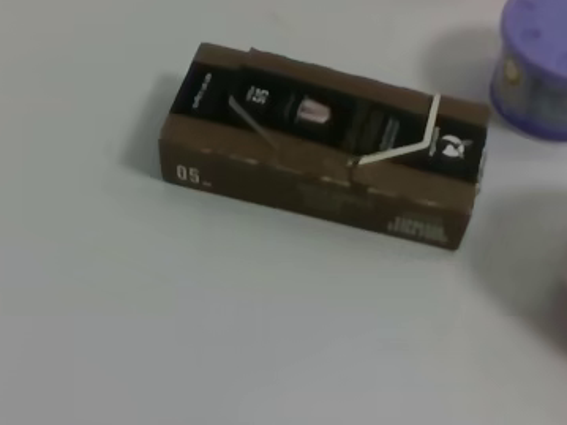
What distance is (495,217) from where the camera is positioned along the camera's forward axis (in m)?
0.480

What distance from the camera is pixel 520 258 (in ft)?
1.526

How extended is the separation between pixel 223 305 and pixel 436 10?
0.244 meters

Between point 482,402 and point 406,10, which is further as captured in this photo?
point 406,10

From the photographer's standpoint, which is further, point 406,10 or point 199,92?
point 406,10

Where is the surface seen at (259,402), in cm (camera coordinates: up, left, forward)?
(-8.1, 1.0, 41.1)

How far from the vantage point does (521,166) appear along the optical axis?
0.501 meters

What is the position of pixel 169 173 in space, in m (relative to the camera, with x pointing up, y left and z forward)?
(0.020, 0.057, 0.476)

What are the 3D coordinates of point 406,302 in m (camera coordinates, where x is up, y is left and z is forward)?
(-0.042, -0.057, 0.447)

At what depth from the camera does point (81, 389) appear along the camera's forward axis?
0.410 m

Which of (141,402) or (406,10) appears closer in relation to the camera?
(141,402)

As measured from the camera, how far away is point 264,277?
451mm

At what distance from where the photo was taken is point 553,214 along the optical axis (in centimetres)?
48.2

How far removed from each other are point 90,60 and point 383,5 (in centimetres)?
17.8

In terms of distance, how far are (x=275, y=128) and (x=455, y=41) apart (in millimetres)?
157

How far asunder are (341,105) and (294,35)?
10.5cm

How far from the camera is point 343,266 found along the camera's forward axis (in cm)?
45.8

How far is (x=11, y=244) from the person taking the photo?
455 mm

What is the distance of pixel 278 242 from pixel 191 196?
5.1 cm

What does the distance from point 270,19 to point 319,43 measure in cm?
3.5

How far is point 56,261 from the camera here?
1.477ft
